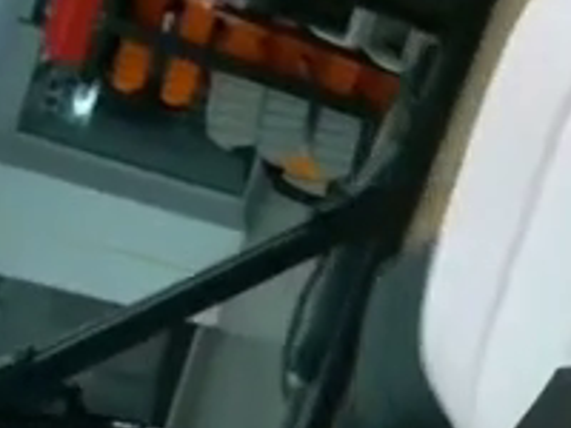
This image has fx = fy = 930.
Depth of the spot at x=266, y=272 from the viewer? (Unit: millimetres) around 618 millimetres
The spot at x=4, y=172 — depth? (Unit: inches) around 191.5 inches
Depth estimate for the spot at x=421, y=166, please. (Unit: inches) around 23.4 inches
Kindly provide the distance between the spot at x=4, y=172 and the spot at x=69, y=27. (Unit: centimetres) around 247.0 centimetres
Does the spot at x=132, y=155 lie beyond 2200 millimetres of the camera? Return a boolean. true
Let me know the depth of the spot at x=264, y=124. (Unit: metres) around 2.691 metres
